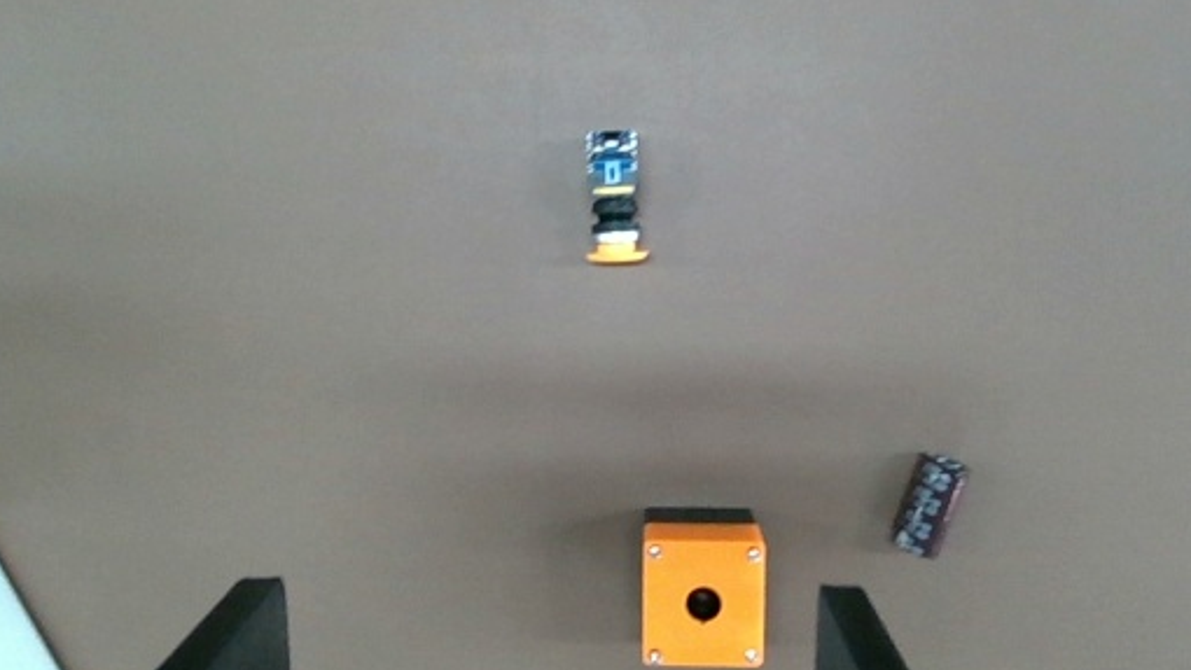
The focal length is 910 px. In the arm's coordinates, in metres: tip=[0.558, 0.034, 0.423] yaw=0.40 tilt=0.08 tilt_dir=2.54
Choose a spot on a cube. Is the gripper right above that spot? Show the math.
Cube: pixel (706, 591)
Spot straight below the gripper: (626, 340)
Error right in the image ≈ 0.048 m
Error up in the image ≈ -0.147 m
Image right, in the arm's axes = (cos(yaw), sin(yaw)) = (cos(0.40), sin(0.40)) = (0.921, 0.389)
Image up, in the arm's axes = (-sin(yaw), cos(yaw)) = (-0.389, 0.921)
Move = error right * image right + error up * image up = 0.048 * (0.921, 0.389) + (-0.147) * (-0.389, 0.921) = (0.101, -0.117) m
Goal = tip + move = (0.558, 0.034) + (0.101, -0.117) = (0.659, -0.083) m
Distance to move = sqrt(0.101^2 + (-0.117)^2) = 0.155 m
Lined up (within 0.02 m)? 0.155 >= 0.02, so no
